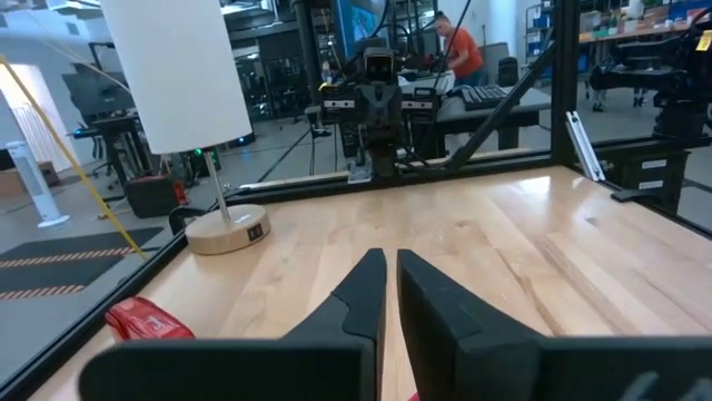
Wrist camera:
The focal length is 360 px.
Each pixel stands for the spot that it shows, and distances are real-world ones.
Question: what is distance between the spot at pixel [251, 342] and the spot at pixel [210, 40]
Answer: 57.2 centimetres.

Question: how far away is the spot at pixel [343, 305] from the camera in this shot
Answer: 7.0 centimetres.

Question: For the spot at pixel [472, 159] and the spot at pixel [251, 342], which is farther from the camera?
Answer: The spot at pixel [472, 159].

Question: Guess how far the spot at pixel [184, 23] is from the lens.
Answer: 48.3 centimetres.

